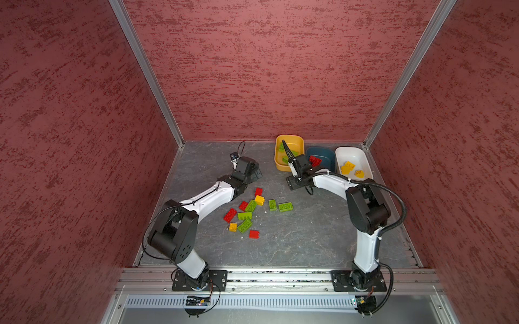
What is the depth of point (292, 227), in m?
0.896
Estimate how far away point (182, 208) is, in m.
0.487
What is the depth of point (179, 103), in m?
1.062
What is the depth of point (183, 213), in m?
0.490
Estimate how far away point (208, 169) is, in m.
1.104
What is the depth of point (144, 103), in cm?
91.0
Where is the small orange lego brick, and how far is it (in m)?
(233, 227), 0.883 m
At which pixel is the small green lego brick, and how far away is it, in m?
(272, 204), 0.947 m
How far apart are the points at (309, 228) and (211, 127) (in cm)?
79.2
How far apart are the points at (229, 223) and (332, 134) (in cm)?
80.9
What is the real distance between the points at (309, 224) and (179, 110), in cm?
91.4
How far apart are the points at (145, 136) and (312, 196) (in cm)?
85.6
